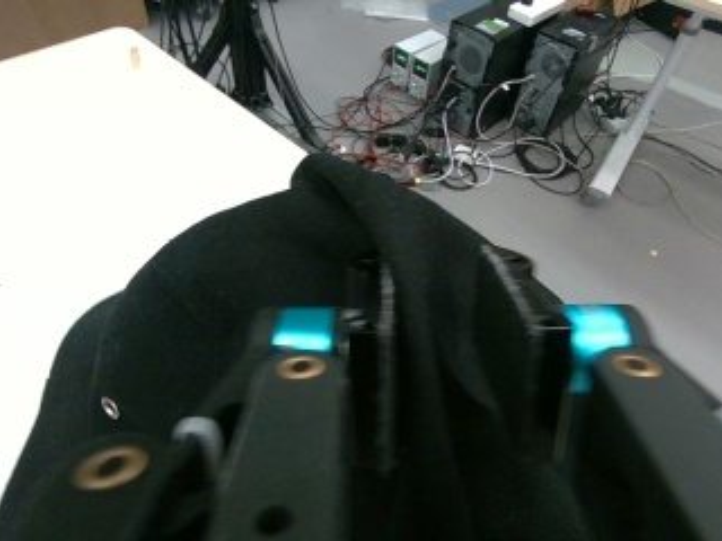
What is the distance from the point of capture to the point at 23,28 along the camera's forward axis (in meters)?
1.76

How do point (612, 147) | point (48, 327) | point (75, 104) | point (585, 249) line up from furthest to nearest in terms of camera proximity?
point (612, 147) → point (585, 249) → point (75, 104) → point (48, 327)

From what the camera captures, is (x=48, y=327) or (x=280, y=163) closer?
(x=48, y=327)

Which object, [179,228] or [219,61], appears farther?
[219,61]

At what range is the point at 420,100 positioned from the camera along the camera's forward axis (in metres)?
1.82

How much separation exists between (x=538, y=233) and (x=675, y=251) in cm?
41.3

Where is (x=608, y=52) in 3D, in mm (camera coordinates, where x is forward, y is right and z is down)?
(1704, 885, -781)

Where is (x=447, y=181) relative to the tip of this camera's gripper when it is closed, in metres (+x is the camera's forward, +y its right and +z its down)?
(1.451, 0.265, -0.292)

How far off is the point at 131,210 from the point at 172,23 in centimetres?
104.3

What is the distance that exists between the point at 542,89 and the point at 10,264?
1620 mm

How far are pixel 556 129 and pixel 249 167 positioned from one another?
154.0 centimetres

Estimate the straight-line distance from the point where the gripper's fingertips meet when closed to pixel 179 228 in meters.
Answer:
0.43

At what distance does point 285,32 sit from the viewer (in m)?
2.11

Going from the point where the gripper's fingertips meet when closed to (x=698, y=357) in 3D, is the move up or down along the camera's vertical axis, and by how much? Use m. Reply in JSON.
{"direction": "down", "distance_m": 0.213}

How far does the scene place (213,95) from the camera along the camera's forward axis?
2.138 ft

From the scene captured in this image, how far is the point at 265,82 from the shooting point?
1.62 meters

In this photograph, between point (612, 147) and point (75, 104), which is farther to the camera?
point (612, 147)

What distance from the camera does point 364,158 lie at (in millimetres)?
1599

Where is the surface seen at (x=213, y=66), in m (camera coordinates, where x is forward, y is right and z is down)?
(1.614, -0.478, -0.664)

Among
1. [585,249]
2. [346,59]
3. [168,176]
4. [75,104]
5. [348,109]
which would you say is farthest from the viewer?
[346,59]

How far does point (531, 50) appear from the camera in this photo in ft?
5.19

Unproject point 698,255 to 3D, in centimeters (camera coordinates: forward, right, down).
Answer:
(140.3, 100.4, -4.3)

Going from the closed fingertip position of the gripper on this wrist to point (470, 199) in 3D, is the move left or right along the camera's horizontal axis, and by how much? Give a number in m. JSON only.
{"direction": "right", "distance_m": 0.327}

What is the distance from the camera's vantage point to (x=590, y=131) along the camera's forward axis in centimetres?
178.7

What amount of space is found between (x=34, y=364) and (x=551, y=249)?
4.259ft

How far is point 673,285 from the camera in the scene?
4.362 ft

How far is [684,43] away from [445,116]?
2.356 ft
